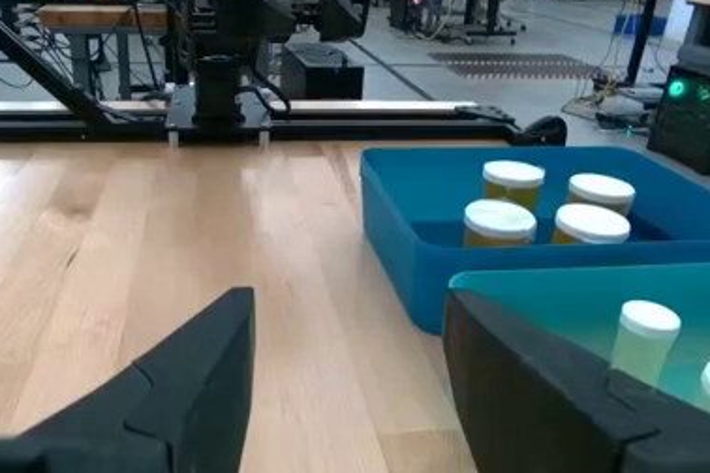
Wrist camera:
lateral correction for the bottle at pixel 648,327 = Right by 17 cm.
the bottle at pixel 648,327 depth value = 29 cm.
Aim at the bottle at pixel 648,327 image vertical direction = Down.
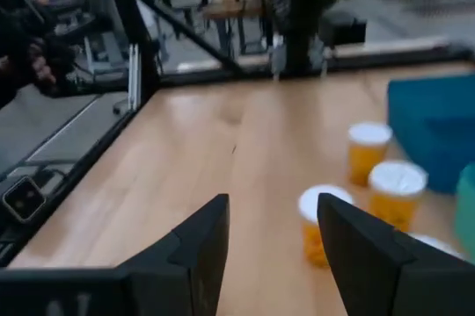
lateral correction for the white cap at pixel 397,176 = Right by 12 cm.
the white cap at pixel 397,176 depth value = 25 cm.
